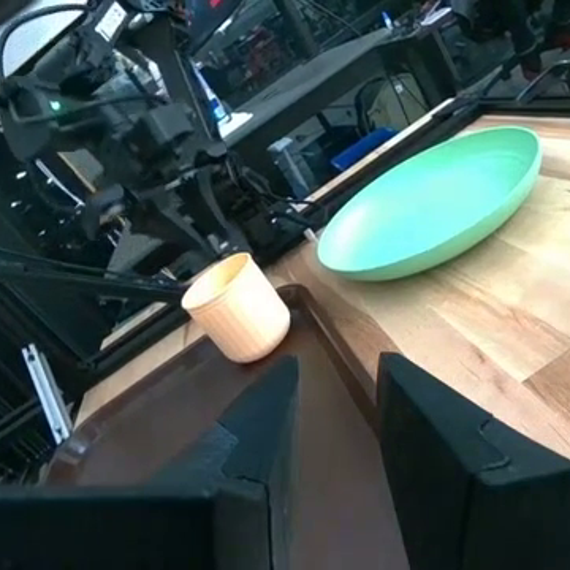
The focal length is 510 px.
To place the tray at [138, 433] at the cup, the robot would have to move it horizontally to the right in the image.
the on-screen vertical direction for getting the cup to the tray at [138, 433] is down
